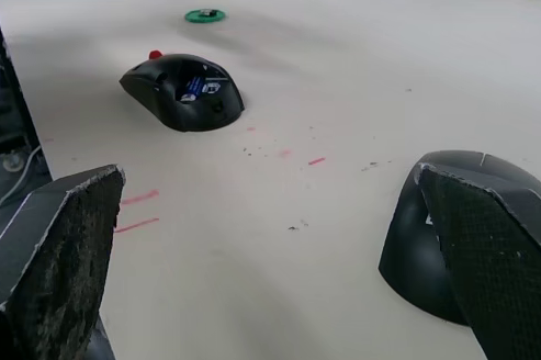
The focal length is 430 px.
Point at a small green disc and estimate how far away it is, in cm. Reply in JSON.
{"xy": [203, 15], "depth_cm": 51.9}
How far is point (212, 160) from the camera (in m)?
0.257
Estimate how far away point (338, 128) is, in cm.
28.4
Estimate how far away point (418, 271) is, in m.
0.165
